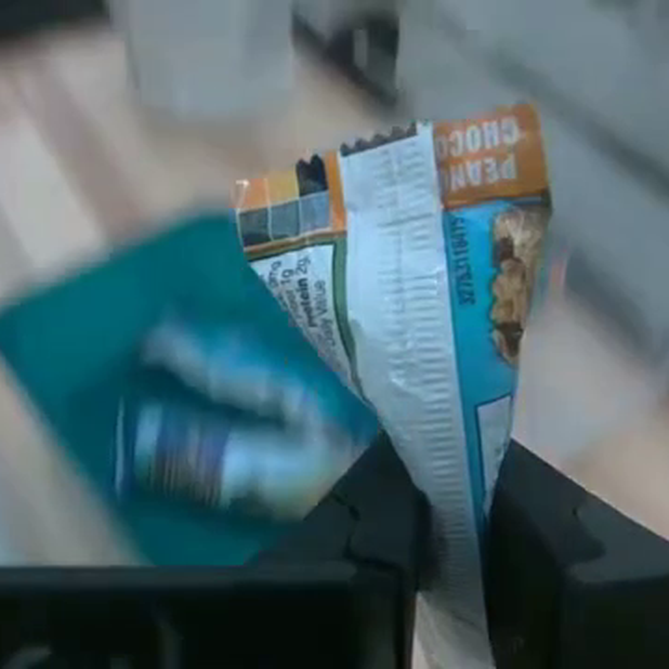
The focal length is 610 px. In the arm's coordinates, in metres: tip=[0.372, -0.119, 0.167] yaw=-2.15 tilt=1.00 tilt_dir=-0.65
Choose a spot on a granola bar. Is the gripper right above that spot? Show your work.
Granola bar: at (415, 279)
Going straight down, the gripper lands at: (440, 441)
Gap right in the picture ≈ -0.011 m
Gap up in the picture ≈ 0.001 m
Picture right, in the arm's axes = (cos(yaw), sin(yaw)) = (cos(-2.15), sin(-2.15)) = (-0.547, -0.837)
Picture up, in the arm's axes = (-sin(yaw), cos(yaw)) = (0.837, -0.547)
Move = gap right × picture right + gap up × picture up = -0.011 × (-0.547, -0.837) + 0.001 × (0.837, -0.547) = (0.007, 0.009) m
Goal = tip + move = (0.372, -0.119) + (0.007, 0.009) = (0.379, -0.110) m
Distance to move = √(0.007² + 0.009²) = 0.011 m
Lined up (within 0.02 m)? 0.011 < 0.02, so yes
